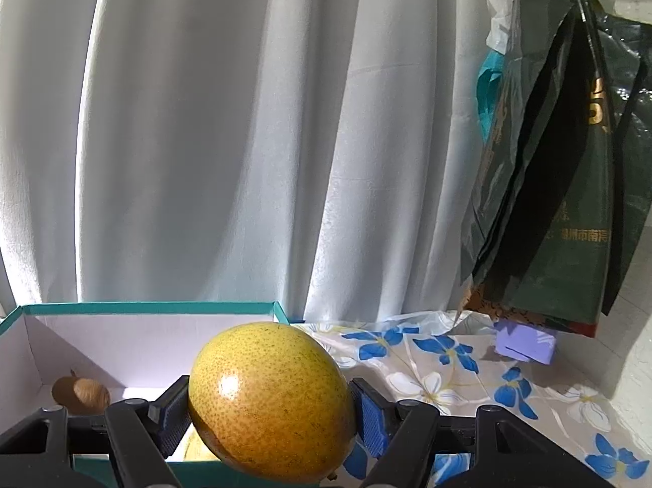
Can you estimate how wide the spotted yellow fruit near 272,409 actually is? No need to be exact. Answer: The true width of the spotted yellow fruit near 272,409 is 53 millimeters.
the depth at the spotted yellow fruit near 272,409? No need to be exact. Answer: Judging by eye, the spotted yellow fruit near 272,409 is 103 millimeters from the camera.
